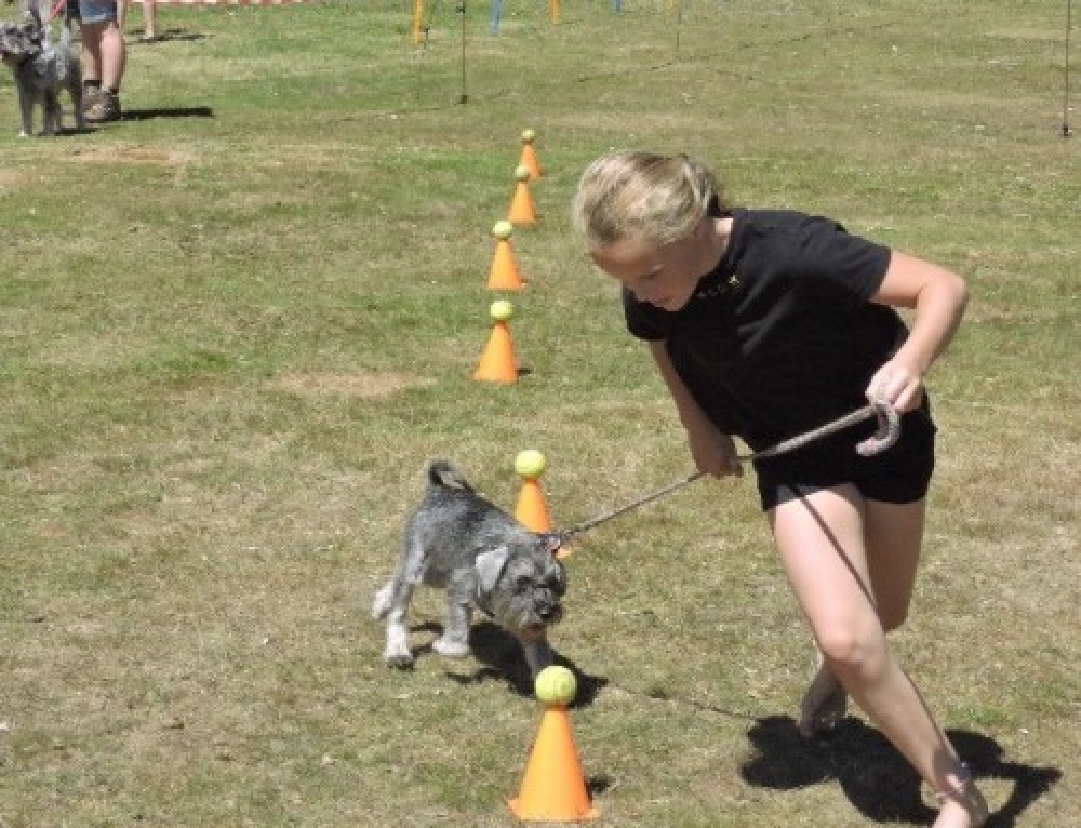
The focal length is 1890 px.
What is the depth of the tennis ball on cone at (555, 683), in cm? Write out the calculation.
Edges: (533, 686), (577, 686)
True size ≈ 11.8 cm
Apparent size = 577 − 533 = 44 px
Distance = focal length × true size ÷ apparent size = 1890 × 11.8 ÷ 44 = 506.9 cm
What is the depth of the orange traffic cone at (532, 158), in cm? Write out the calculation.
Edges: (523, 129), (534, 181)
True size ≈ 40.2 cm
Apparent size = √((534 − 523)² + (181 − 129)²) = 53 px
Distance = focal length × true size ÷ apparent size = 1890 × 40.2 ÷ 53 = 1433.5 cm
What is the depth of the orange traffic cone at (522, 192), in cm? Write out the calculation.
Edges: (522, 165), (522, 226)
True size ≈ 41.5 cm
Apparent size = 226 − 165 = 61 px
Distance = focal length × true size ÷ apparent size = 1890 × 41.5 ÷ 61 = 1285.8 cm
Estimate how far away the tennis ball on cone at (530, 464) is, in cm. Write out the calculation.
Edges: (513, 464), (547, 464)
True size ≈ 12.0 cm
Apparent size = 547 − 513 = 34 px
Distance = focal length × true size ÷ apparent size = 1890 × 12.0 ÷ 34 = 667.1 cm
